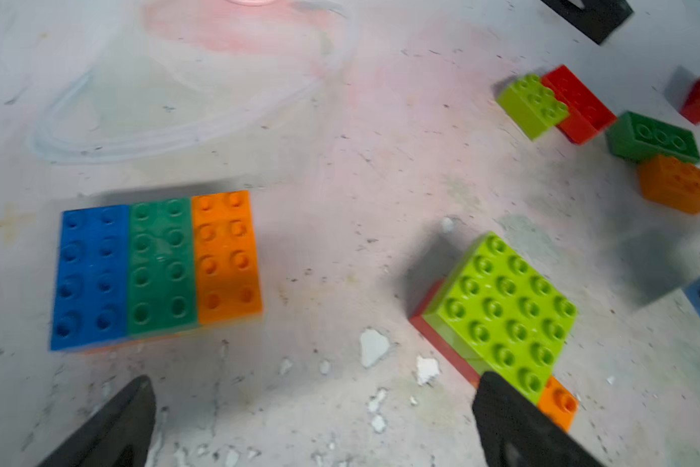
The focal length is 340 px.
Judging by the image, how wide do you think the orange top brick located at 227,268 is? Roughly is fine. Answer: Probably around 3 centimeters.
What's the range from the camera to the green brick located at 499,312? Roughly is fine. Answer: It's about 19 centimeters away.
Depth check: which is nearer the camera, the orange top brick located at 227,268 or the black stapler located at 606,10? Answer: The orange top brick, by the look of it.
